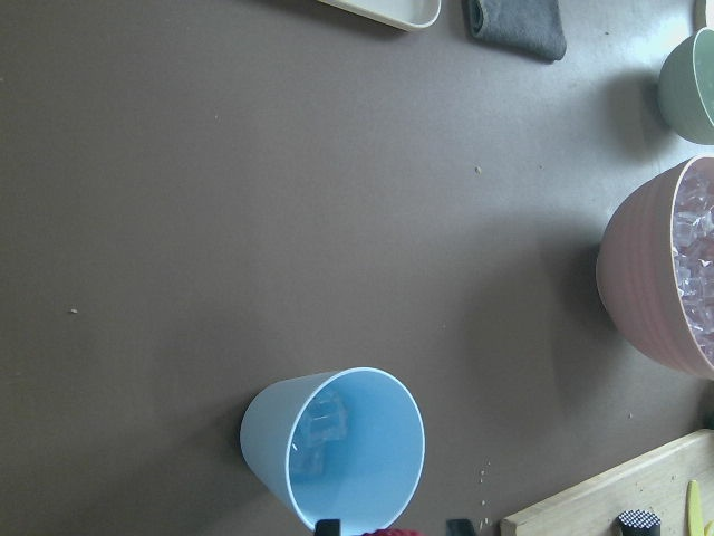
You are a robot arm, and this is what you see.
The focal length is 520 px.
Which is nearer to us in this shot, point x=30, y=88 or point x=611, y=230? Point x=30, y=88
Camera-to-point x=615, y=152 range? About 54.7 cm
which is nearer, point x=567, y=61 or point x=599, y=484 Point x=599, y=484
